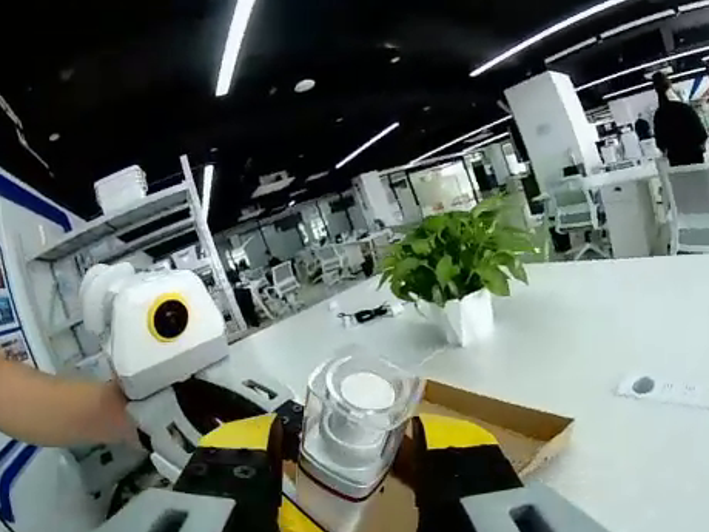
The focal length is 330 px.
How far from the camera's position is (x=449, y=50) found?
3201 millimetres

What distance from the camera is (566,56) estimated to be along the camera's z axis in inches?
146.32

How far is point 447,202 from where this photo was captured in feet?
19.641

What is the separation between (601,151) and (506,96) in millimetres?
2019

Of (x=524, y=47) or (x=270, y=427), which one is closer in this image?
(x=270, y=427)

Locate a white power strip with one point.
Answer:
(697, 392)

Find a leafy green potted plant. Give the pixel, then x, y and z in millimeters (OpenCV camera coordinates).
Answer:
(456, 262), at (220, -8, 676)

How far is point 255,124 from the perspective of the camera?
3.631 metres

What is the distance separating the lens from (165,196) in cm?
197.9

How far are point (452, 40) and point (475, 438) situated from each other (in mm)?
4077

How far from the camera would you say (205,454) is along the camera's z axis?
0.231 feet

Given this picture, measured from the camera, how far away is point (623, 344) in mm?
437

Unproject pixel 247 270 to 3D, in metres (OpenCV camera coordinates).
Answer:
(-2.115, 0.083, 6.194)

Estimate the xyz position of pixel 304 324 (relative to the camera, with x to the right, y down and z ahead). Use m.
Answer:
(-0.240, 0.280, 1.530)

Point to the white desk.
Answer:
(654, 327)

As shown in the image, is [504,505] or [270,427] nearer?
[504,505]

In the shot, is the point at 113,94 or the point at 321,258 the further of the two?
the point at 321,258

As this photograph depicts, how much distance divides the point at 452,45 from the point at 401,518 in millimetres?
4200

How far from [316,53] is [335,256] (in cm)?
422.9

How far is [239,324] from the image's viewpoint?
2206 millimetres
